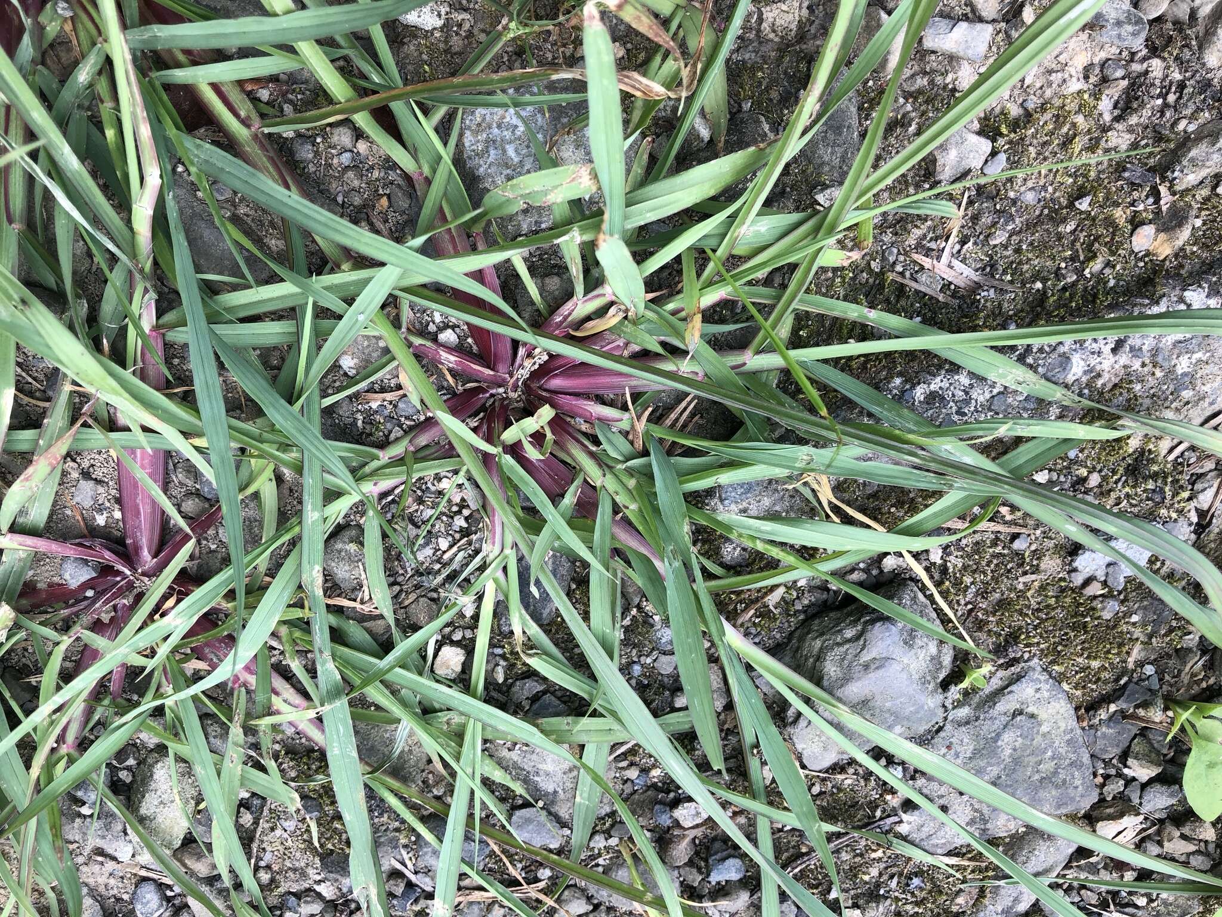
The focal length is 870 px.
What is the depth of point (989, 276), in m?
0.200
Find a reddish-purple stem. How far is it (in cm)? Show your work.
Location: (150, 465)
Opposite edges: (138, 568), (150, 301)
Size in the image = sqrt((150 - 138)^2 + (568 - 301)^2) = 267 px
Actual size ≈ 6.0 cm
Distance = focal length * actual size / size in the image = 870 * 6.0 / 267 = 19.6 cm
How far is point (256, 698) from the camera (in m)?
0.190
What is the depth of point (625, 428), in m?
0.199
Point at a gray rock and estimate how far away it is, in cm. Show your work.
Location: (1008, 757)
Opposite edges: (913, 843), (1067, 701)
Size in the image = sqrt((1067 - 913)^2 + (843 - 701)^2) = 209 px
Actual size ≈ 5.0 cm
Distance = focal length * actual size / size in the image = 870 * 5.0 / 209 = 20.8 cm
